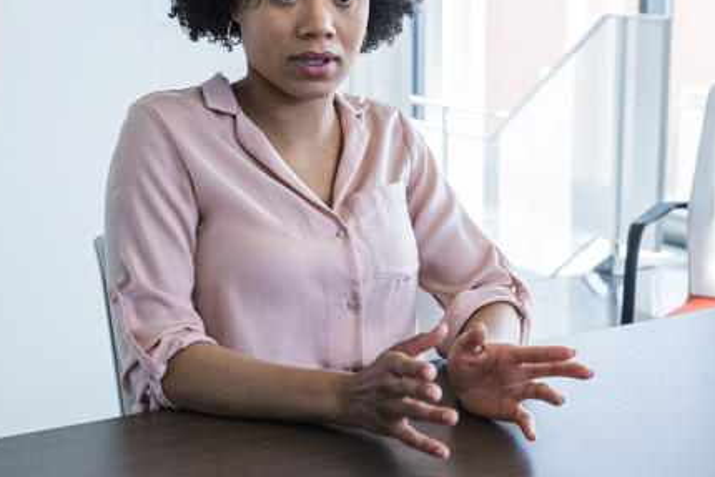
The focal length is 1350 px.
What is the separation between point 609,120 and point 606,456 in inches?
130

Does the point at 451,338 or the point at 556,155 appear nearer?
the point at 451,338

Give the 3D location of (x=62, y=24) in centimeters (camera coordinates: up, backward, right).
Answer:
(51, -327, -70)

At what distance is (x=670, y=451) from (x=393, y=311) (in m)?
0.61

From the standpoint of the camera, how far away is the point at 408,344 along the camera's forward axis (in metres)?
1.68

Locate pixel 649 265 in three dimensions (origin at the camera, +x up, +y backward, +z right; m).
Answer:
(-0.11, -5.31, 1.16)

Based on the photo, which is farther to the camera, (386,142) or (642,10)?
(642,10)

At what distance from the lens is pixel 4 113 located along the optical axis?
321 centimetres

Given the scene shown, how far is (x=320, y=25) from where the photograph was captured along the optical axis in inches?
80.2

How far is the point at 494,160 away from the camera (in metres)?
4.77

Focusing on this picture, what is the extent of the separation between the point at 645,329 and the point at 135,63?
1.72m

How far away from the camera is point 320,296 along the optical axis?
2.02m

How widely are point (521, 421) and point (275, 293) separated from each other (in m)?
0.50

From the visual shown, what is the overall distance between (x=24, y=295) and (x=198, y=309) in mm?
1399

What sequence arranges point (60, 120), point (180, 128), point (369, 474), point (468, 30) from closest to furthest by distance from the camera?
point (369, 474) < point (180, 128) < point (60, 120) < point (468, 30)

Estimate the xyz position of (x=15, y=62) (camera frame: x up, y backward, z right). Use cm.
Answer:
(41, -322, -80)

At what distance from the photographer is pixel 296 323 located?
79.4 inches

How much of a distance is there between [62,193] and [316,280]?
147 cm

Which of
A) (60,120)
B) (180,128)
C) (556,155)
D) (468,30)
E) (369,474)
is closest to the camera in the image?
(369,474)

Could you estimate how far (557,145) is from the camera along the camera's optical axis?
186 inches

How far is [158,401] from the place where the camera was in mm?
1823

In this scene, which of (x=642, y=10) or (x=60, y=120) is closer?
(x=60, y=120)

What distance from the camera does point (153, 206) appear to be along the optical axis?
1.95 metres
